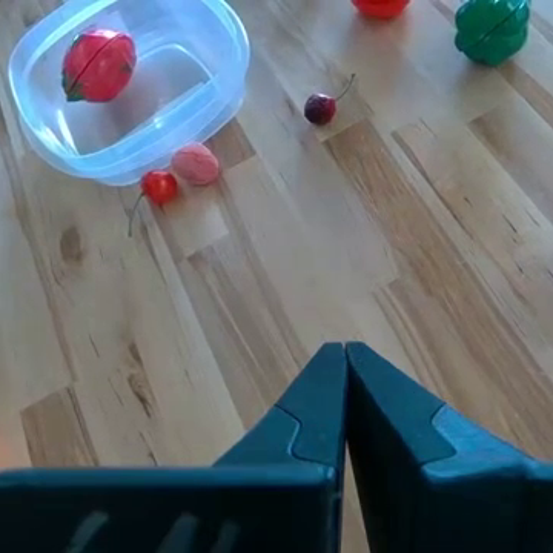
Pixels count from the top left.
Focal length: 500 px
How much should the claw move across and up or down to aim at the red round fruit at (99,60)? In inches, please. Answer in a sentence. The planar move that aligns the end effector with the red round fruit at (99,60) is 6.6 in left and 3.1 in up.
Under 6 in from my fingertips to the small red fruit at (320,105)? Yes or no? No
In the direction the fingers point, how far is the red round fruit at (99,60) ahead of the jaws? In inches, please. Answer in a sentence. In the pointing direction, the distance still to close between the jaws and the red round fruit at (99,60) is 12.9 in.
